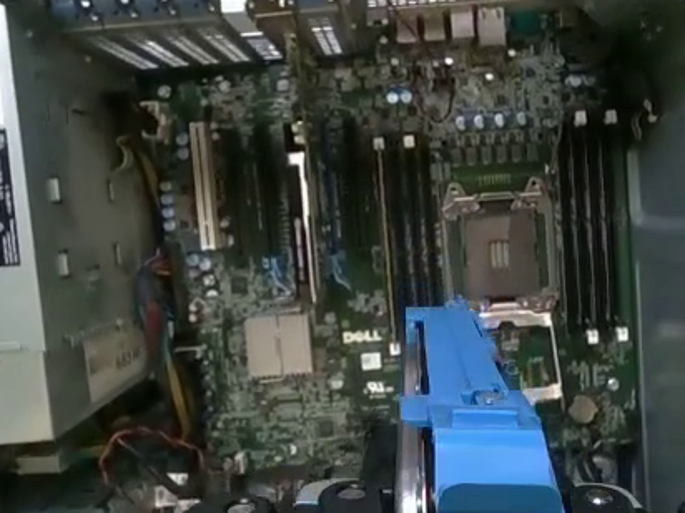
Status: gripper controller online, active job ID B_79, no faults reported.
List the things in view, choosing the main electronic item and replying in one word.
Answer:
Motherboard
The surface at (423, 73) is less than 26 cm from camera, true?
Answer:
no
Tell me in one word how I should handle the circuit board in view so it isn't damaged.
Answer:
Gently
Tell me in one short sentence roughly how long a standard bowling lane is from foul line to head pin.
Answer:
It is about 18.3 metres (60 feet) long.
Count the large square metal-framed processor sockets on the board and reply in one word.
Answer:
One
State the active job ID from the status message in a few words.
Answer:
The job ID is B_79.
